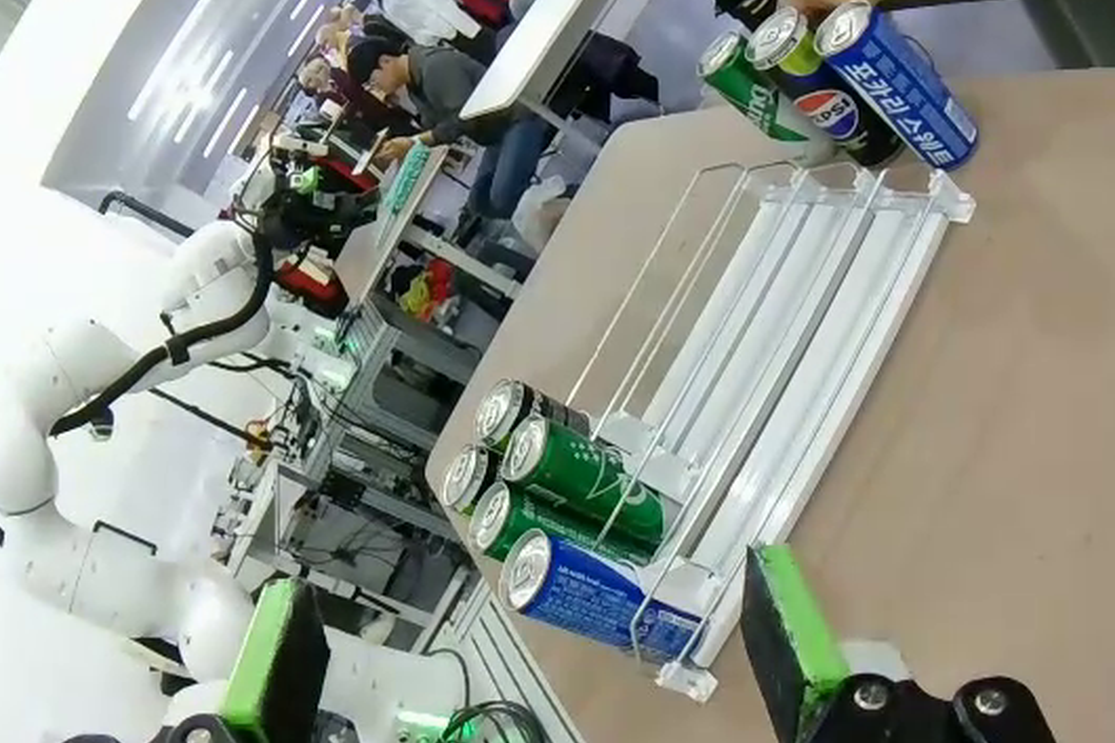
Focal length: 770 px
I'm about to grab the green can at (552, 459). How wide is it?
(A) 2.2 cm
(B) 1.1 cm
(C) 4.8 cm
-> (C) 4.8 cm
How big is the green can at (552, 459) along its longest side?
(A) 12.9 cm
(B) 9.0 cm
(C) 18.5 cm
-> (A) 12.9 cm
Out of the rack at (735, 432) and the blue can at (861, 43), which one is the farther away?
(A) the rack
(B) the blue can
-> (A) the rack
